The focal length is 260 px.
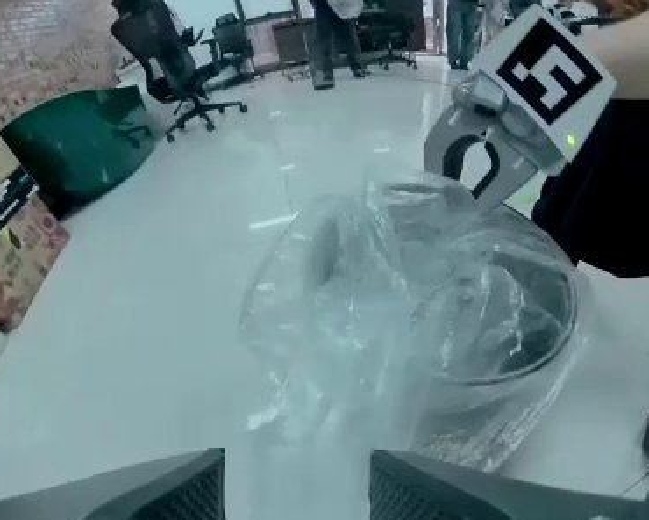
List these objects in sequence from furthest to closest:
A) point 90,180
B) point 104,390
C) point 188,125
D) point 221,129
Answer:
1. point 188,125
2. point 221,129
3. point 90,180
4. point 104,390

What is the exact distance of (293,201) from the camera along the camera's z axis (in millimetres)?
914

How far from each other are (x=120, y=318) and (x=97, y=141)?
4.584 feet

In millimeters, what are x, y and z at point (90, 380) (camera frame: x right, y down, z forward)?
(-592, 273, 466)

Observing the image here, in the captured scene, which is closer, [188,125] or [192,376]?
[192,376]

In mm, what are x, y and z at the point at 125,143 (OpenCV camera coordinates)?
(-1342, -898, 1560)

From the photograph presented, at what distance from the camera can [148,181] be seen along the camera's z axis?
1369 millimetres

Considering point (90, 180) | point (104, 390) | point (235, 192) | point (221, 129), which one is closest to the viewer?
point (104, 390)

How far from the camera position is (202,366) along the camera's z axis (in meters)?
0.482

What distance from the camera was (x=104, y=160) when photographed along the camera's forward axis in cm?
136.9

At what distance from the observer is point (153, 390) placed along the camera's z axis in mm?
443

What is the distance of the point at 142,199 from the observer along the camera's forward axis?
3.895ft

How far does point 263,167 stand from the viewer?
3.833ft

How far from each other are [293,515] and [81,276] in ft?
3.657

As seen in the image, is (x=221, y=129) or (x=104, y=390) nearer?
(x=104, y=390)

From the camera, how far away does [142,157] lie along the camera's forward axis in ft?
5.692

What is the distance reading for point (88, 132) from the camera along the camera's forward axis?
1.205 metres

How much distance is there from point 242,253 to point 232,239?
9.0 centimetres

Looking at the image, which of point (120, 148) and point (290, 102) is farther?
point (290, 102)

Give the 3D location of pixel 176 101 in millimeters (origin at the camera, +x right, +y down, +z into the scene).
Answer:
(-1056, -1257, 1760)

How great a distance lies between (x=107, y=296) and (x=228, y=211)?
506mm

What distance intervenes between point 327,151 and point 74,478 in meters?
1.414

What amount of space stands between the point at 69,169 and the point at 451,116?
1.946 m
